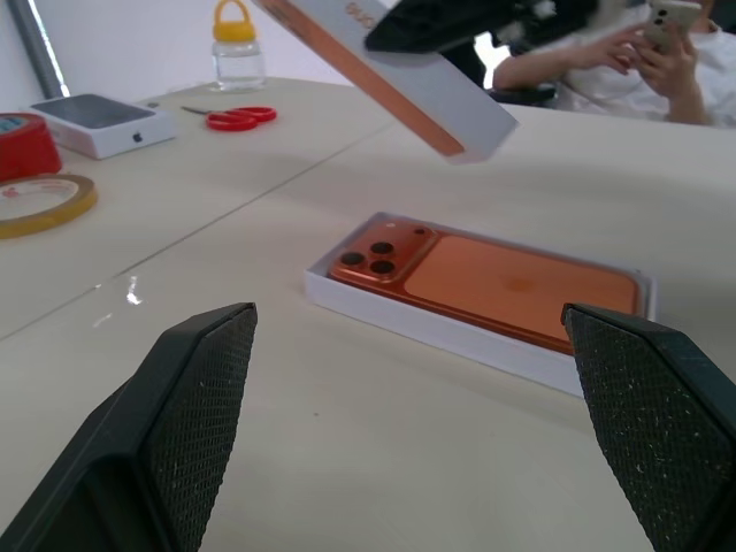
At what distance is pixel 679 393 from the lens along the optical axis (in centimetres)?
6.5

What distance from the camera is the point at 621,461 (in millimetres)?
80

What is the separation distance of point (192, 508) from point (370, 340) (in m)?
0.167

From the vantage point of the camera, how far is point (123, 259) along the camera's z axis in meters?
0.299

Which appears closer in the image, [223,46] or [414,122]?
[414,122]

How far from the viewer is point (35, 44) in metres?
0.732

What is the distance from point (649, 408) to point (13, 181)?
48.2cm

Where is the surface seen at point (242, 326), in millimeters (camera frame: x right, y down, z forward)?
(-26, 10, 93)

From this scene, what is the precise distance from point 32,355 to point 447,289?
0.212 m

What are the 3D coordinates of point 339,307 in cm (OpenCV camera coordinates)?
(-1.5, 1.5, 24.9)

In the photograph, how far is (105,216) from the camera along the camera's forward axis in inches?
13.78

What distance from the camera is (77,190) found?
371mm

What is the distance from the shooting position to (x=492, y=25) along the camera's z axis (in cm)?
21.5

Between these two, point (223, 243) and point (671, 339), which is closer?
point (671, 339)

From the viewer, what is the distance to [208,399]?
75 millimetres

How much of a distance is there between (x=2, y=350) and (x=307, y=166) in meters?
0.282

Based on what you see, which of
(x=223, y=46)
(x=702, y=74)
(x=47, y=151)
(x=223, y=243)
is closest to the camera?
(x=223, y=243)

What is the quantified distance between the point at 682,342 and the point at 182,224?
329mm

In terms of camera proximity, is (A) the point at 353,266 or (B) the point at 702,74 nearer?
(A) the point at 353,266

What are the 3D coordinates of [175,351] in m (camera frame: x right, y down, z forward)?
(-0.030, 0.011, 0.071)

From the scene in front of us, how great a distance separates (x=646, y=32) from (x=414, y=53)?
81.1cm

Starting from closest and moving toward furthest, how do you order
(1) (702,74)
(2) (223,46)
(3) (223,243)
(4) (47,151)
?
(3) (223,243)
(4) (47,151)
(2) (223,46)
(1) (702,74)

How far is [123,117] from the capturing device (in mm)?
486
